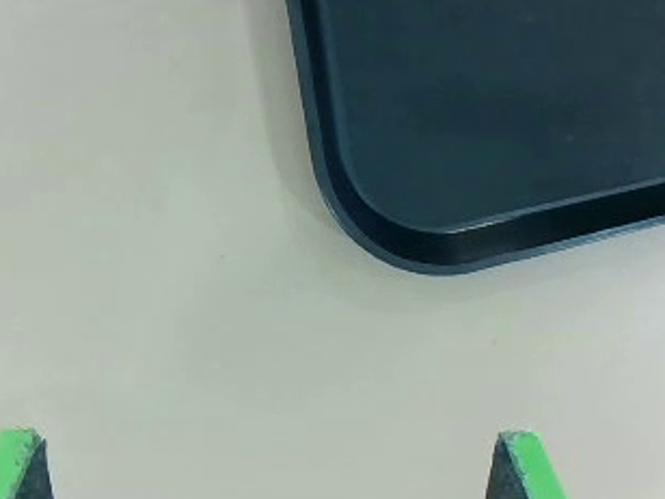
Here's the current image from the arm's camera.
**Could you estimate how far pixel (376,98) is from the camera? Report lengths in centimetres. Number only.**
29.5

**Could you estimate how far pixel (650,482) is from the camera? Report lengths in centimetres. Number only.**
41.0

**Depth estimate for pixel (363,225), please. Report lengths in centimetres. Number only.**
30.1

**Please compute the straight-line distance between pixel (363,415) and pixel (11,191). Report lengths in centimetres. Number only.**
17.9

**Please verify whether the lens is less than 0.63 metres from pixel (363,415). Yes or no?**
Yes.

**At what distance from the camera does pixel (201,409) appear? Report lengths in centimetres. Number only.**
32.2

